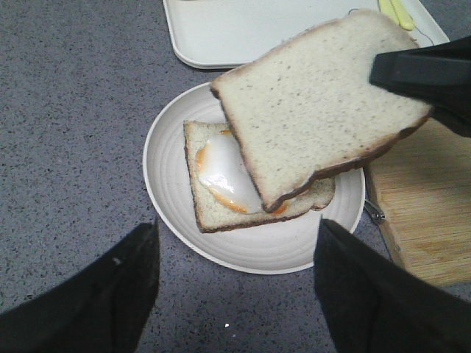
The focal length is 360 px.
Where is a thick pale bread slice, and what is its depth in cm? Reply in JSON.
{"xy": [307, 119], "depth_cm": 24.4}
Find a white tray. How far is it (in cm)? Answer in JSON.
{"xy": [215, 33], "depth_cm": 44.2}
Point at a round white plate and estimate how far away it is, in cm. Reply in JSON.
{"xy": [275, 248], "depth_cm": 30.3}
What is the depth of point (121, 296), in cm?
8.2
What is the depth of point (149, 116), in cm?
35.8
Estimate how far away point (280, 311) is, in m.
0.281
